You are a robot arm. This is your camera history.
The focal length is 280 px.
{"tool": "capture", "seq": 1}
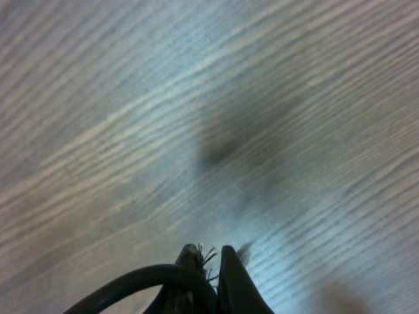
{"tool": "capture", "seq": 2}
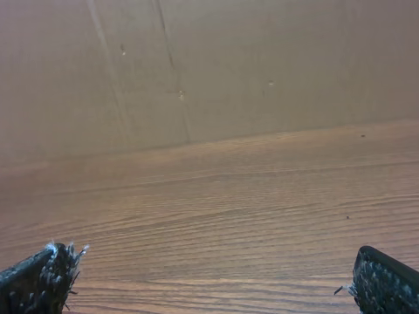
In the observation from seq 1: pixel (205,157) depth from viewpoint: 24.7 centimeters
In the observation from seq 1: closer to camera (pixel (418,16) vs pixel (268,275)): pixel (418,16)
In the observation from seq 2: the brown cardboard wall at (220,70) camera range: 58.0 centimeters
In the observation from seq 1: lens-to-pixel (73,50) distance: 23.1 centimeters
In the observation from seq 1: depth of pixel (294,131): 24.0 centimeters
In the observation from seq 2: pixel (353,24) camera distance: 50.3 centimeters
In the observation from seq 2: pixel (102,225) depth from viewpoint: 44.1 centimeters
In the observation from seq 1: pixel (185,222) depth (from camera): 26.2 centimeters
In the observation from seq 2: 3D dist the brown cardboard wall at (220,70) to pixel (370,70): 29.3 centimeters
